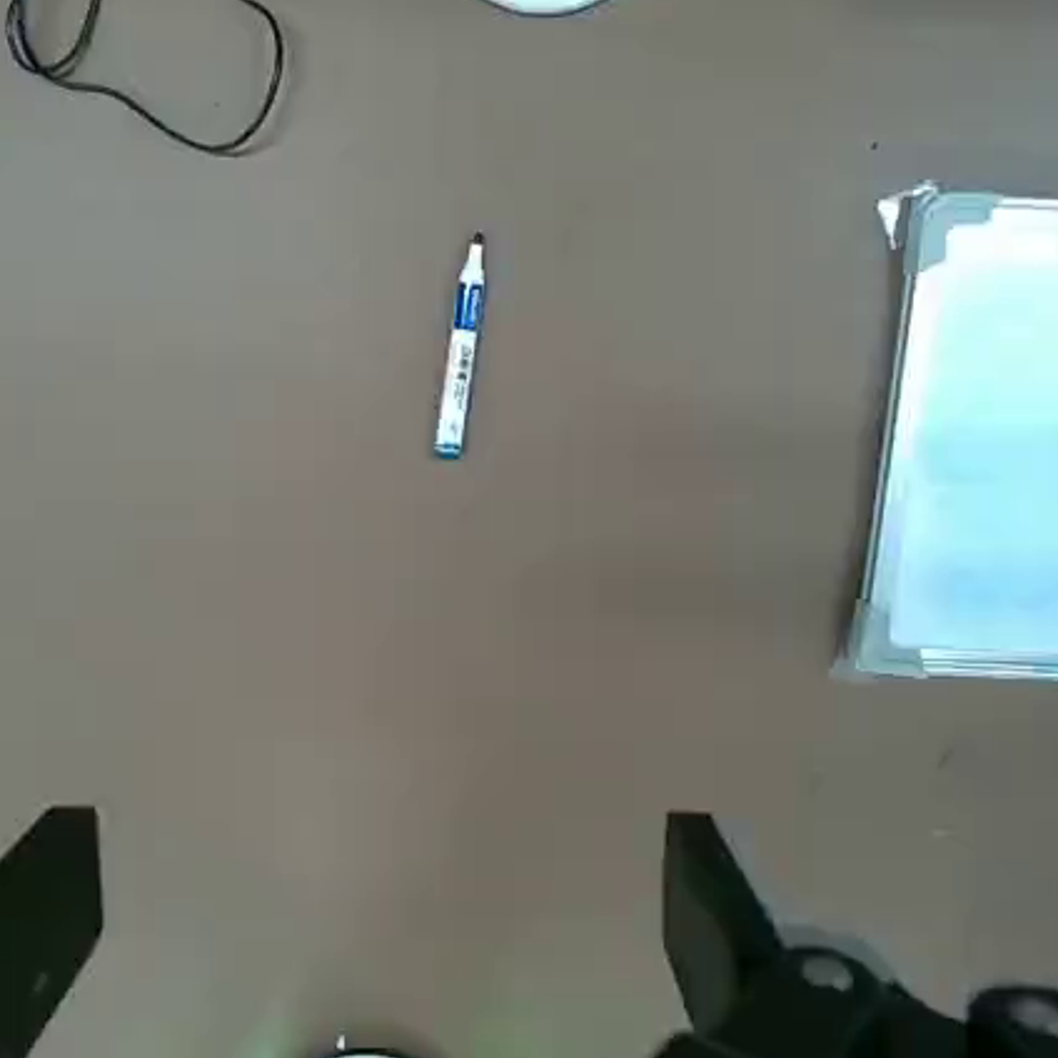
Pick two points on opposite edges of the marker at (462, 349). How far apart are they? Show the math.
Actual size ~ 13.5 cm
Edge pixels: (446, 458), (479, 236)
Size in pixels = sqrt((479 - 446)**2 + (458 - 236)**2) = 224 px
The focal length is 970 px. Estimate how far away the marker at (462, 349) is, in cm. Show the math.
Distance = focal length * actual size / size in pixels = 970 * 13.5 / 224 = 58.5 cm
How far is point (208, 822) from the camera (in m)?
0.665
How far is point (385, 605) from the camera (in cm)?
63.0
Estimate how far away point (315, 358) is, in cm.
60.1
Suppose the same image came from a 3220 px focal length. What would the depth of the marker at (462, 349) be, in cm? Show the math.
Distance = focal length * actual size / size in pixels = 3220 * 13.5 / 224 = 194.1 cm
